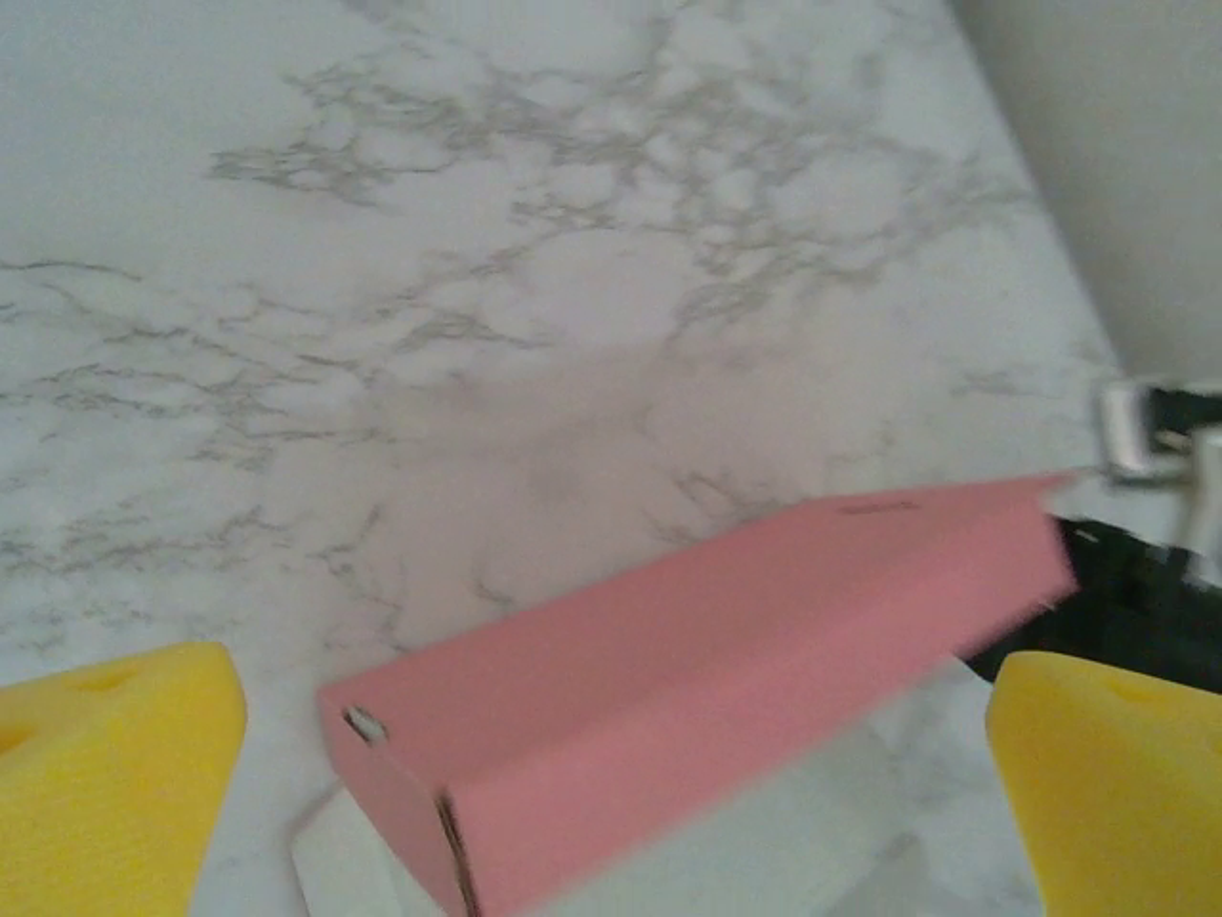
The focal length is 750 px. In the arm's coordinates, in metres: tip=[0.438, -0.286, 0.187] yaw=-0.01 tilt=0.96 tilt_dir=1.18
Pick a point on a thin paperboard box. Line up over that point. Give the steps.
Thin paperboard box: at (531, 746)
Going straight down, the gripper lands at: (409, 701)
Offset right in the picture ≈ 0.012 m
Offset up in the picture ≈ -0.008 m
Picture right, in the arm's axes = (cos(yaw), sin(yaw)) = (cos(-0.01), sin(-0.01)) = (1.000, -0.010)
Picture up, in the arm's axes = (-sin(yaw), cos(yaw)) = (0.010, 1.000)
Move = offset right * picture right + offset up * picture up = 0.012 * (1.000, -0.010) + (-0.008) * (0.010, 1.000) = (0.012, -0.008) m
Target = tip + move = (0.438, -0.286) + (0.012, -0.008) = (0.450, -0.294) m
Length of the move = sqrt(0.012^2 + (-0.008)^2) = 0.014 m
Lined up before the move (within 0.02 m)? 0.014 < 0.02, so yes
